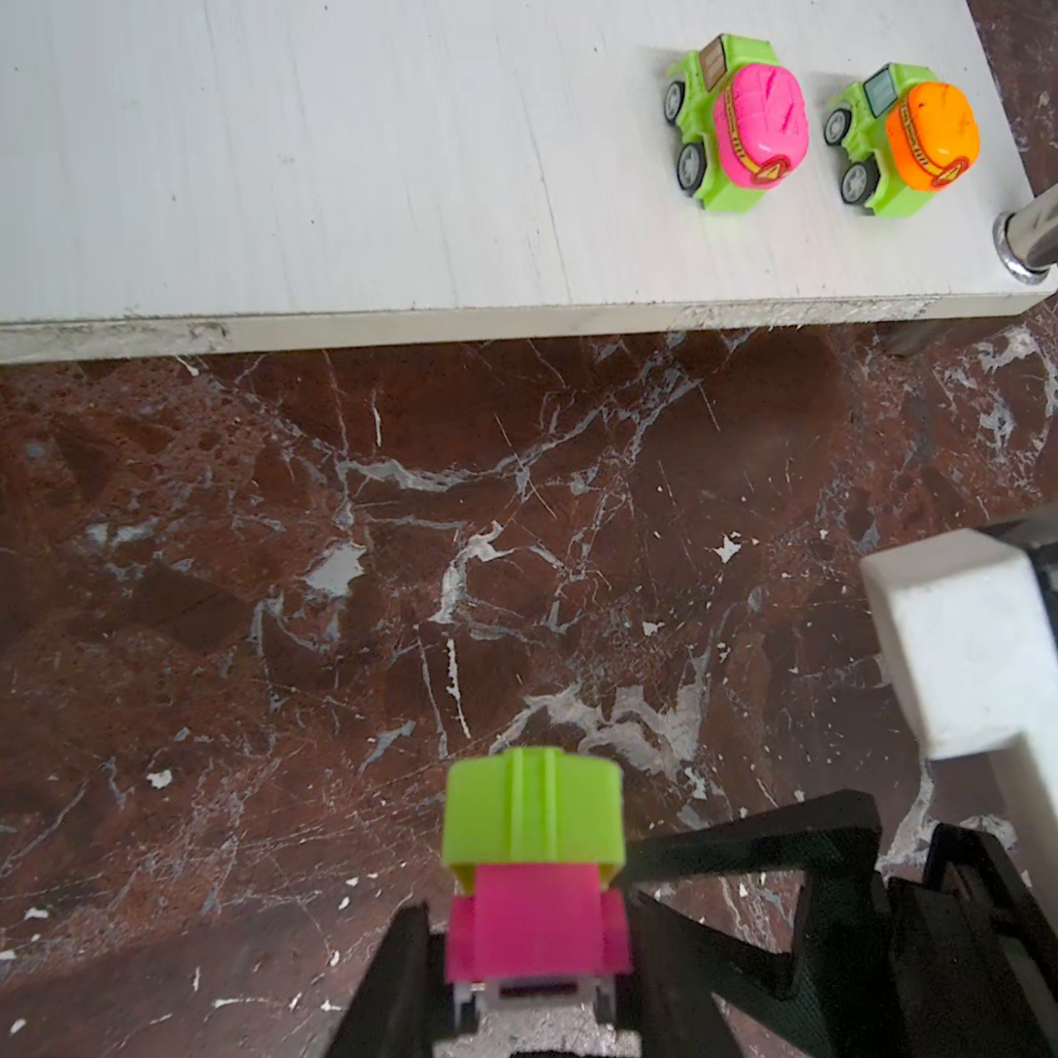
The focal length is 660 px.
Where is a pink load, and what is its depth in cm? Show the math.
Pixel: (758, 107)
Edge pixels: (718, 132), (807, 119)
Size in the image = √((807 − 718)² + (132 − 119)²) = 90 px
Physical size ≈ 2.7 cm
Distance from the camera = focal length × physical size ÷ size in the image = 660 × 2.7 ÷ 90 = 19.8 cm
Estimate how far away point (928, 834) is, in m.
0.280
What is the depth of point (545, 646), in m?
0.242
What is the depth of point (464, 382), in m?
0.253
